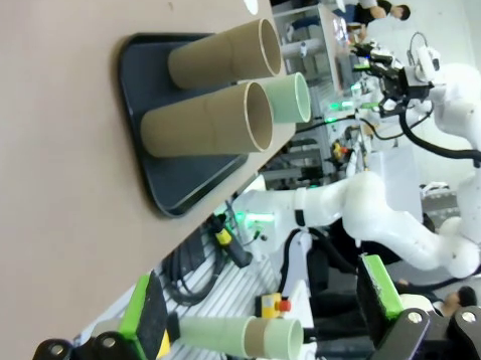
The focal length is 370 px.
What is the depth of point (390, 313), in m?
0.093
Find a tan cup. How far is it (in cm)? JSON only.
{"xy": [243, 52], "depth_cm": 48.2}
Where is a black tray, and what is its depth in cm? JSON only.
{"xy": [177, 181], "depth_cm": 53.3}
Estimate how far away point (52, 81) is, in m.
0.351
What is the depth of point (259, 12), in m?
0.970
